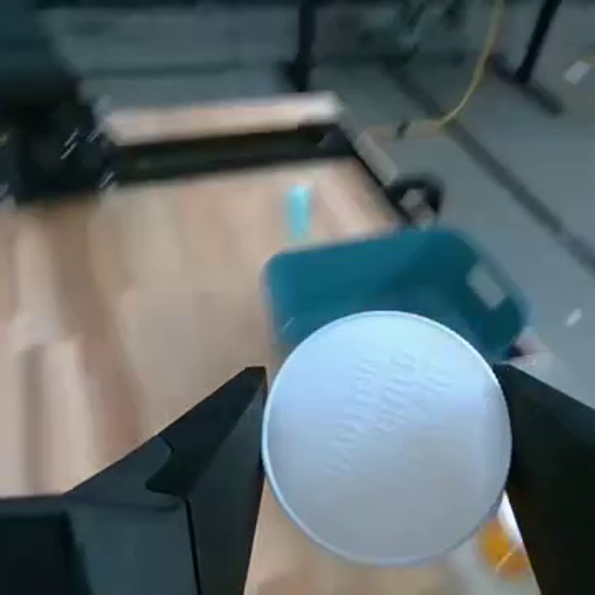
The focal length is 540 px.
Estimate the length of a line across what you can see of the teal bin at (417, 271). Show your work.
Real span ≈ 22.0 cm
Edge pixels: (264, 282), (521, 298)
Span in the image = √((521 - 264)² + (298 - 282)²) = 257 px
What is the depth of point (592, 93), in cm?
327.9
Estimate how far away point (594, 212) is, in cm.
232.2
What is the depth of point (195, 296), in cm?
52.1
